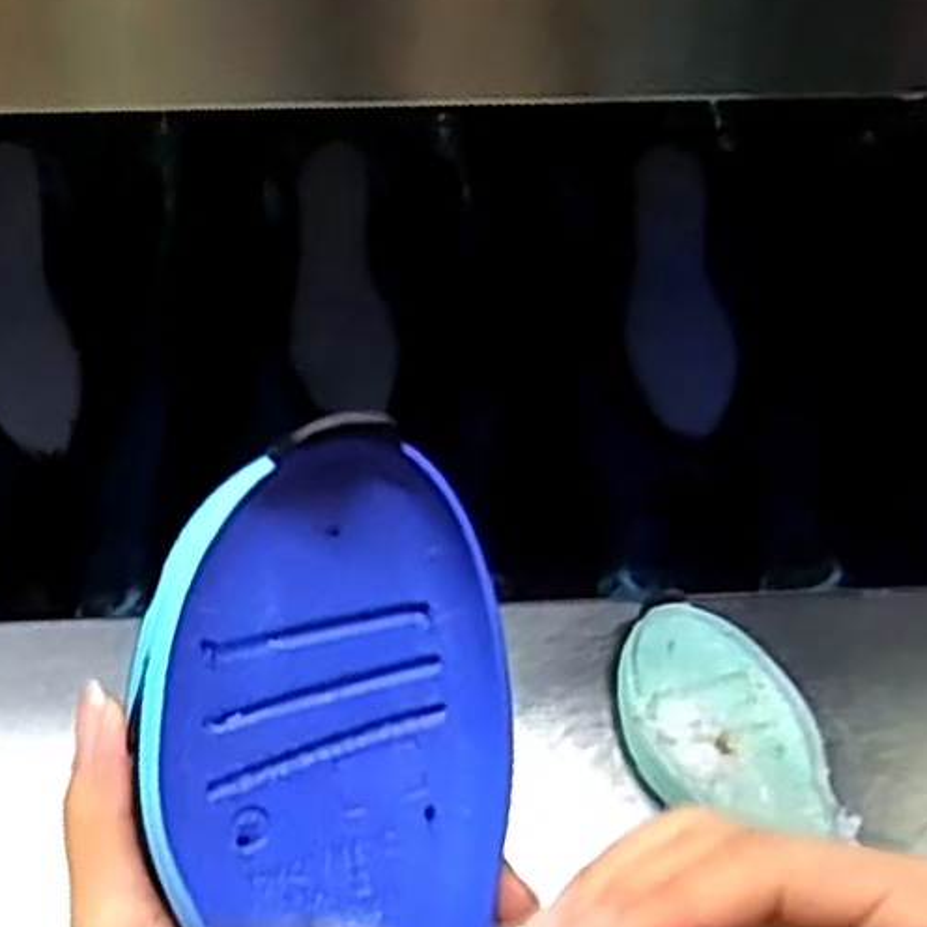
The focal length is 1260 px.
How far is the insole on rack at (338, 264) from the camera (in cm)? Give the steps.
Opposite edges: (341, 142), (341, 413)
Actual size ≈ 16.2 cm
Size in pixels = 413 - 142 = 271 px
Depth = focal length × actual size / size in pixels = 1260 × 16.2 / 271 = 75.3 cm
